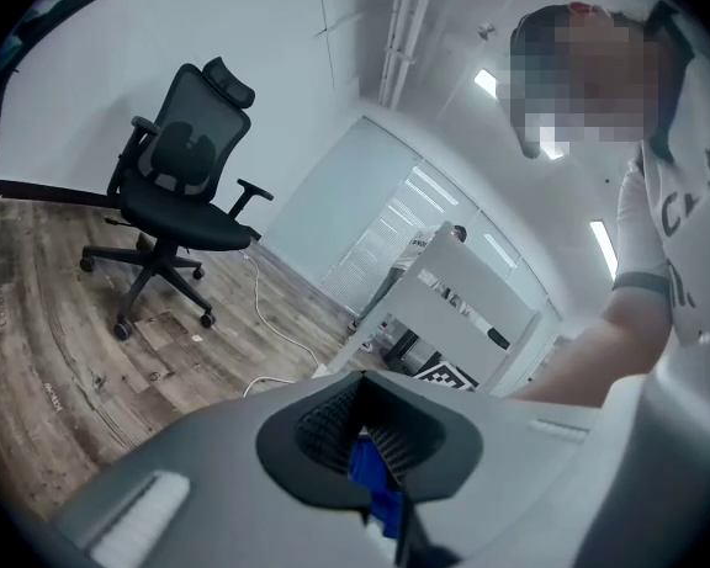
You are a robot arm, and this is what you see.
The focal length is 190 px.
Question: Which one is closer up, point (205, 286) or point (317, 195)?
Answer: Point (205, 286) is nearer the lens.

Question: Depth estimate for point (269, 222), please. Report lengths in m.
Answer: That's 2.39 m.

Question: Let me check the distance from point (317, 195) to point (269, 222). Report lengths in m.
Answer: Estimated: 0.77 m.

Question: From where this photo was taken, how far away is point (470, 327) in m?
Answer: Close to 0.38 m.

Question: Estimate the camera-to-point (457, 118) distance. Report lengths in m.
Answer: The depth is 2.05 m.

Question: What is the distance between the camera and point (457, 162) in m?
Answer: The camera is 2.22 m from point (457, 162).

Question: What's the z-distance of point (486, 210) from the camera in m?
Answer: Depth: 2.32 m.

